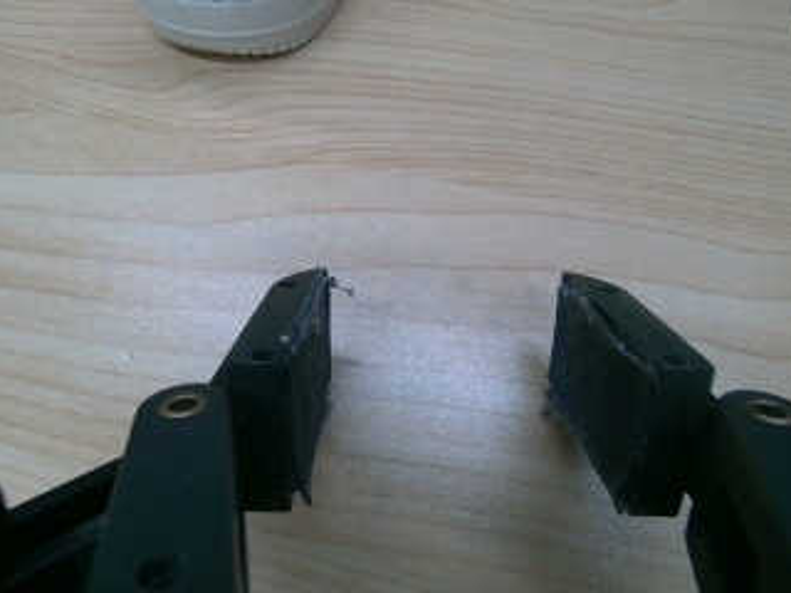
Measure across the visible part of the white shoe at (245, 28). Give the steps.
Physical span ≈ 4.8 cm
Opposite edges: (154, 28), (322, 28)
Apparent span = 322 − 154 = 168 px
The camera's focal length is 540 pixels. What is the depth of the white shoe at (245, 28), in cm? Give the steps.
Distance = focal length × physical span / apparent span = 540 × 4.8 / 168 = 15.4 cm
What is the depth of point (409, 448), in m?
0.103
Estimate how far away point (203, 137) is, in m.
0.142
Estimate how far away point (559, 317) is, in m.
0.093
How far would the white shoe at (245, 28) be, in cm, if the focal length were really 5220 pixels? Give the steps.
Distance = focal length × physical span / apparent span = 5220 × 4.8 / 168 = 149.1 cm
